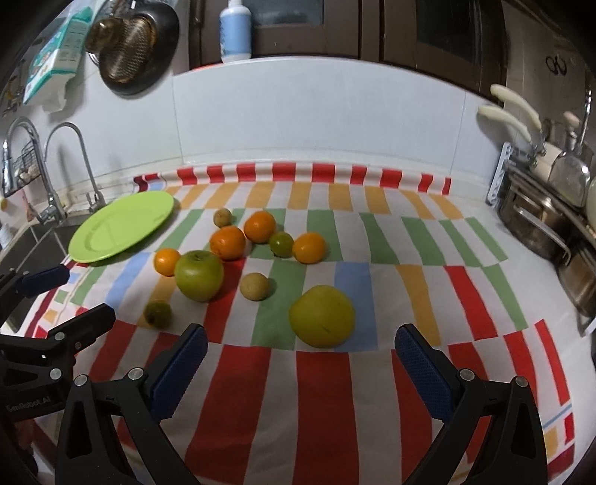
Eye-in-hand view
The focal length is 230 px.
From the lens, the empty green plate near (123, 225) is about 31.1 centimetres away.
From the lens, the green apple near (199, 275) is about 18.7 centimetres away.
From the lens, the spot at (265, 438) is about 11.9 centimetres away.
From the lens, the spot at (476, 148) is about 35.7 centimetres away.
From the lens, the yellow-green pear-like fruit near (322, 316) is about 15.6 centimetres away.
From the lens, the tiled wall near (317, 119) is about 36.8 centimetres away.
